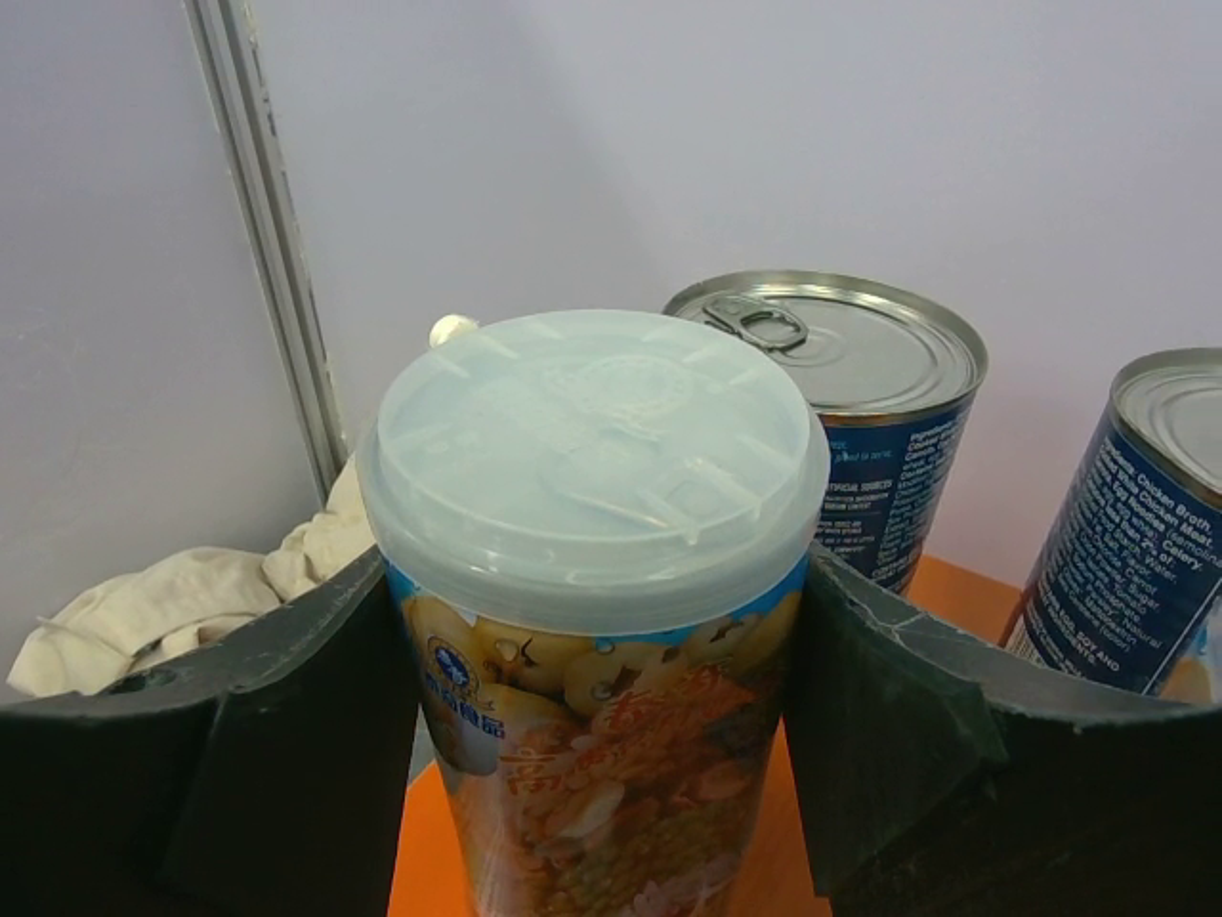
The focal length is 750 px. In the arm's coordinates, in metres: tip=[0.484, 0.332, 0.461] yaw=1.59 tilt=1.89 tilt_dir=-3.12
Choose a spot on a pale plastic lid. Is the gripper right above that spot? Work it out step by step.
Pale plastic lid: pixel (579, 472)
Going straight down, the gripper lands at: (601, 545)
Error right in the image ~ -0.003 m
Error up in the image ~ -0.039 m, after correcting for the viewing angle (in raw pixels, the point is above the landing spot)
Image right, in the arm's axes = (cos(yaw), sin(yaw)) = (cos(1.59), sin(1.59)) = (-0.019, 1.000)
Image up, in the arm's axes = (-sin(yaw), cos(yaw)) = (-1.000, -0.019)
Move = error right * image right + error up * image up = -0.003 * (-0.019, 1.000) + (-0.039) * (-1.000, -0.019) = (0.039, -0.002) m
New position = tip + move = (0.484, 0.332) + (0.039, -0.002) = (0.523, 0.330) m
Distance to move = sqrt(0.039**2 + (-0.002)**2) = 0.039 m
Lined up (within 0.02 m)? 0.039 >= 0.02, so no
